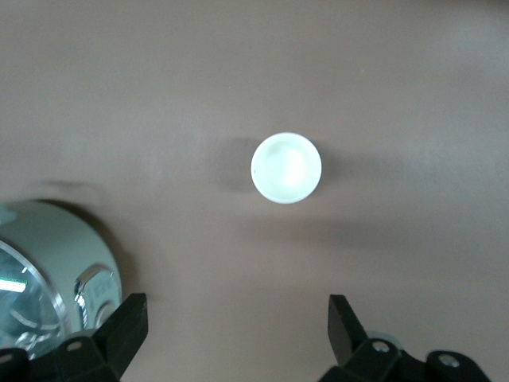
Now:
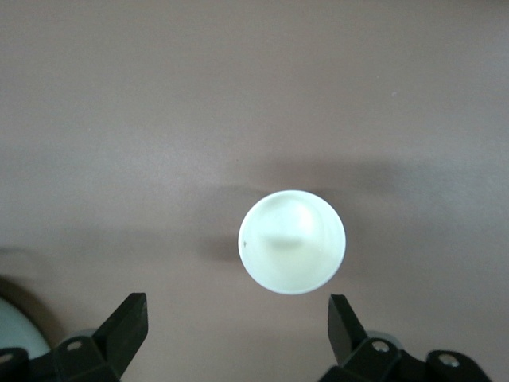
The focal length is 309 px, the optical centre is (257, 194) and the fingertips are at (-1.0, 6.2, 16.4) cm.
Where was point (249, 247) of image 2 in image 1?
[258, 174]
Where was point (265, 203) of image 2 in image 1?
[269, 143]
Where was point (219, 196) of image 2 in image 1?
[235, 146]
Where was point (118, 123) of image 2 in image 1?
[160, 89]
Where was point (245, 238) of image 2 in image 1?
[255, 167]
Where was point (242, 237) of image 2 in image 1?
[253, 167]
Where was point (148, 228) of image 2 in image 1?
[182, 168]
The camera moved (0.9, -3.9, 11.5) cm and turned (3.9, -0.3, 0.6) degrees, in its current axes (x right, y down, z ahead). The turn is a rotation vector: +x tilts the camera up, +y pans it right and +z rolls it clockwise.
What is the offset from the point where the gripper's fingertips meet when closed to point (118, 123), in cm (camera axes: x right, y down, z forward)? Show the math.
Same point in image 1: (160, 89)
Lens distortion: small
Corrected for the turn = (160, 89) rotated by (-3.9, 0.3, -0.6) degrees = (163, 113)
Parallax in x = 163 − 118 = 45 px
Pixels from centre = 163 − 257 = -94 px
Depth = (focal length × move right − pixels from centre × move ahead) ÷ parallax = (309 × 0.9 − (-94) × 11.5) ÷ 45 = (278.1 − (-1081)) ÷ 45 = 1359.1 ÷ 45 = 30.2 cm
Right of the camera = (x − centre x) × depth ÷ focal length = (118 − 257) × 30.2 ÷ 309 = -13.6 cm
Down from the camera = (y − centre y) × depth ÷ focal length = (123 − 194) × 30.2 ÷ 309 = -6.9 cm
From the fingertips = (right, down, depth) − fingertips = (-13.6, -6.9, 30.2) − (-1.0, 6.2, 16.4) = (-12.6, -13.1, 13.8) cm
Would the fingertips close on that exact spot? no
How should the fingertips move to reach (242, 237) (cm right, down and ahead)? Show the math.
Same point in image 1: (253, 167)
Lens distortion: small
Corrected for the turn = (253, 167) rotated by (-3.9, 0.3, -0.6) degrees = (254, 188)
Parallax in y = 188 − 237 = -49 px
Pixels from centre = 188 − 194 = -6 px
Depth = (focal length × move down − pixels from centre × move ahead) ÷ parallax = (309 × (-3.9) − (-6) × 11.5) ÷ (-49) = (-1205.1 − (-69)) ÷ (-49) = -1136.1 ÷ (-49) = 23.2 cm
Right of the camera = (x − centre x) × depth ÷ focal length = (242 − 257) × 23.2 ÷ 309 = -1.1 cm
Down from the camera = (y − centre y) × depth ÷ focal length = (237 − 194) × 23.2 ÷ 309 = 3.2 cm
From the fingertips = (right, down, depth) − fingertips = (-1.1, 3.2, 23.2) − (-1.0, 6.2, 16.4) = (-0.1, -3.0, 6.8) cm
Would the fingertips close on that exact spot? no
